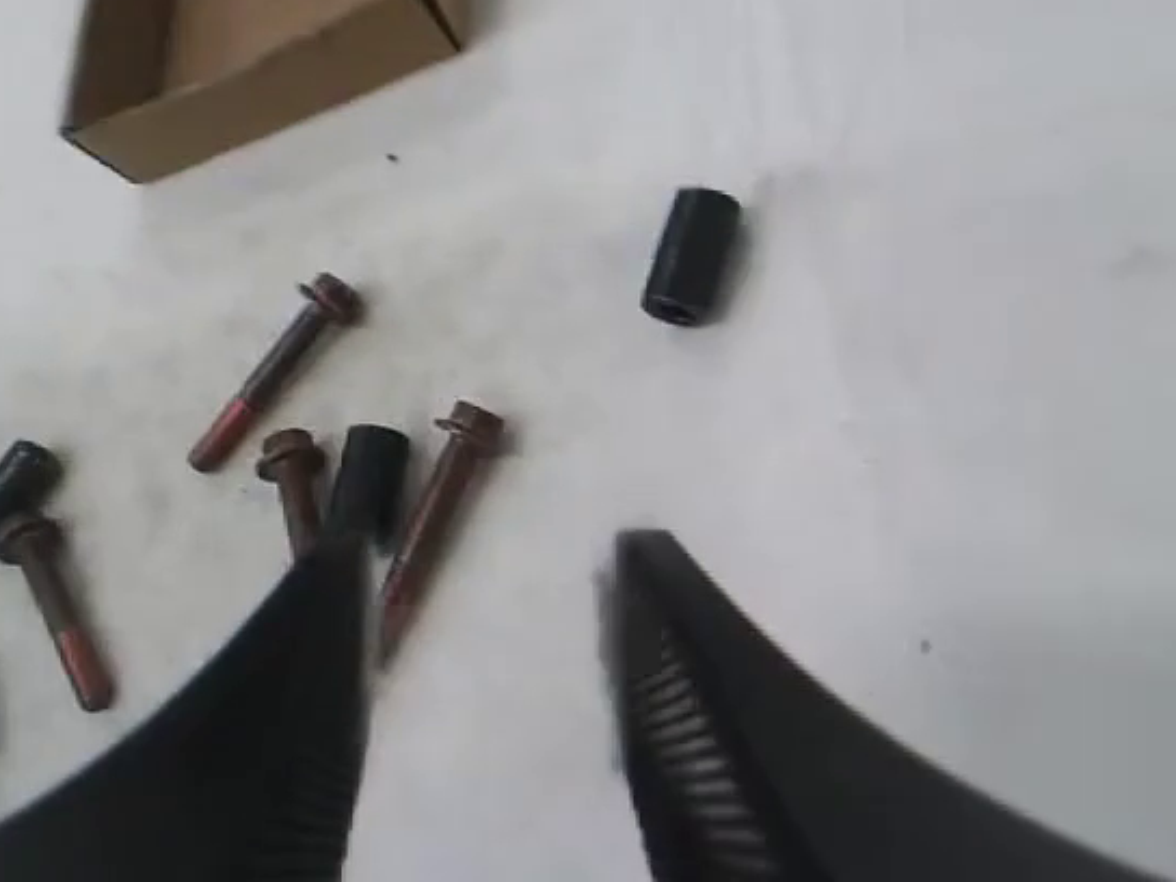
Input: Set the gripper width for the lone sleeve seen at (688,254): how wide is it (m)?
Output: Best guess: 0.021 metres.
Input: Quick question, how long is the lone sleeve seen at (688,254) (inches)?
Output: I'd guess 1.4 inches.
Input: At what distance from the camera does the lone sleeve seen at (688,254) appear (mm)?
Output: It's roughly 270 millimetres from the lens.
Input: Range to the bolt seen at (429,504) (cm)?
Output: Depth: 27.9 centimetres.
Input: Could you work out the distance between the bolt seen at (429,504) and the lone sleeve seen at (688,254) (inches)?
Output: About 3.7 inches apart.
